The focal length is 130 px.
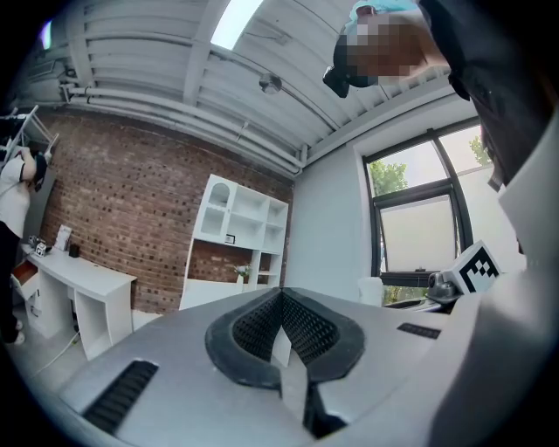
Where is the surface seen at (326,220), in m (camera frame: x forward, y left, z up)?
(1.629, -0.587, 0.012)

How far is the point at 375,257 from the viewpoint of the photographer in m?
1.188

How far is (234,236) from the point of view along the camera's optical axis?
1505 millimetres

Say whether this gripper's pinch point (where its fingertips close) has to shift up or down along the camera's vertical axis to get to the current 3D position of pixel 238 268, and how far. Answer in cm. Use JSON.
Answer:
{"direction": "down", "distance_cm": 46.3}

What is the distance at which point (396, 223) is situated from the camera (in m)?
1.206

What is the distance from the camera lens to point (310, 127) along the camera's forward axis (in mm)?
1612

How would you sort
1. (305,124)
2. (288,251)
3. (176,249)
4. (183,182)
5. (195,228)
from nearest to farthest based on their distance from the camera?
(195,228)
(176,249)
(183,182)
(305,124)
(288,251)

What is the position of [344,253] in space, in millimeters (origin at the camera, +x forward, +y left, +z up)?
(1330, -699, -351)

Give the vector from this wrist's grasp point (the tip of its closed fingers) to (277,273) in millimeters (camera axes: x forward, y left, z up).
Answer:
(1415, 42, -578)

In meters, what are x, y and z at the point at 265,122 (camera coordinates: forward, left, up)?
(1.623, 0.215, 1.414)

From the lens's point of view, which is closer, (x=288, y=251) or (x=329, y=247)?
(x=329, y=247)

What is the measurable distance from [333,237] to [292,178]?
4.503 ft

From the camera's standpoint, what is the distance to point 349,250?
1292 millimetres

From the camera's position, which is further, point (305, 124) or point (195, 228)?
point (305, 124)

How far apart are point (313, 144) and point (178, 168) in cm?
194.8

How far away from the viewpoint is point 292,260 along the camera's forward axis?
1.948m

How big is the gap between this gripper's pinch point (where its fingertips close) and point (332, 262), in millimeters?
1500

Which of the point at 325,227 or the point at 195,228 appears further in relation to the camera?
the point at 325,227

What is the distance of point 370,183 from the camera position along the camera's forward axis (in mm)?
1422

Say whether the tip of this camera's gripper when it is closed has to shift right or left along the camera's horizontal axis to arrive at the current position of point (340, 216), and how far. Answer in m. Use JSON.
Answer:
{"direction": "right", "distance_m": 0.700}

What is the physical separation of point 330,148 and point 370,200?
924 mm

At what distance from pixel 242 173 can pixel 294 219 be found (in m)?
1.073

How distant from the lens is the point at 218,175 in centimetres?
158.7

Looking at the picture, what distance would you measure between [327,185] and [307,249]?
3.046 feet

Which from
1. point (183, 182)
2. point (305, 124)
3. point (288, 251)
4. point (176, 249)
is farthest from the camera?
point (288, 251)

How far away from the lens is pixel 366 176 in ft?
4.836

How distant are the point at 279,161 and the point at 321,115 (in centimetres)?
86.8
